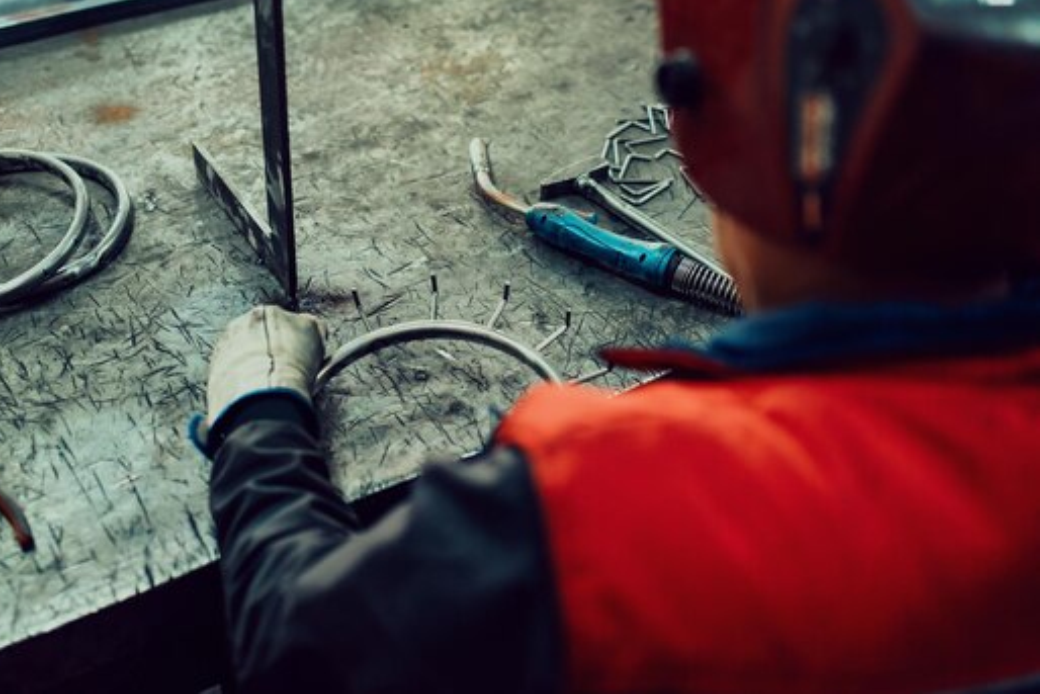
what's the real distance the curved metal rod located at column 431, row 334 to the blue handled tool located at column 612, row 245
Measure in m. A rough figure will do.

Roughly 0.2 m

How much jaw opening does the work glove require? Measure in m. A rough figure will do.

Roughly 0.1 m

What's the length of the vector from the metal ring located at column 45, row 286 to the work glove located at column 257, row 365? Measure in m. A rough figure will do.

Roughly 0.3 m

